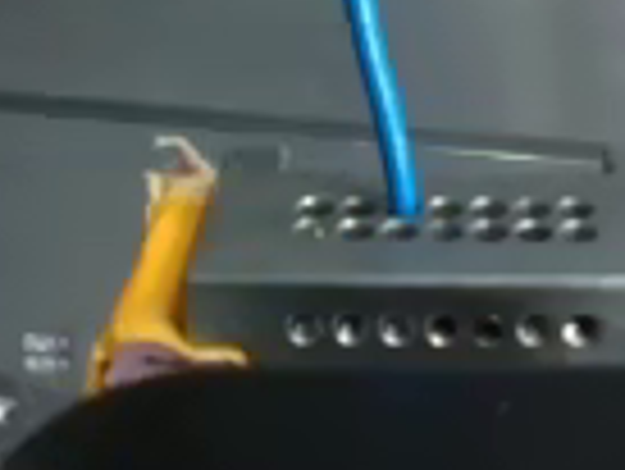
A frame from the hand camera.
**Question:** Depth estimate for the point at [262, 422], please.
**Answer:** 8.5 centimetres

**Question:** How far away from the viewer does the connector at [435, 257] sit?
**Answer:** 11.5 centimetres

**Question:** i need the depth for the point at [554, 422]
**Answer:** 8.3 centimetres

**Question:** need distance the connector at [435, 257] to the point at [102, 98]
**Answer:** 17.9 centimetres

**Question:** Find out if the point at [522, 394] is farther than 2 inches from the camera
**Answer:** yes

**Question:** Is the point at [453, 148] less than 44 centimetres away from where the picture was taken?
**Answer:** yes

